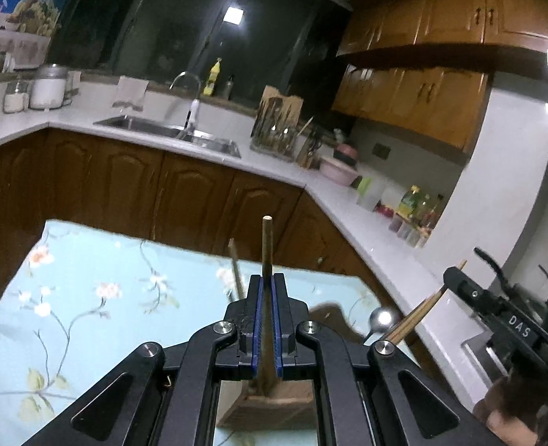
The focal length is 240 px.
Seen from the camera, of the spot at (x=467, y=181) and the spot at (x=140, y=126) the further one is the spot at (x=140, y=126).
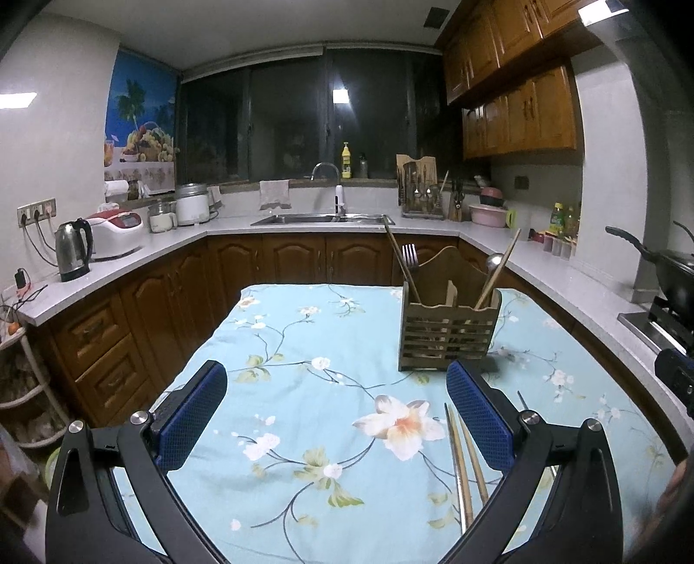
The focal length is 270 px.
Seen from the camera, of the spot at (x=363, y=367) and the spot at (x=153, y=420) the further one is the spot at (x=363, y=367).
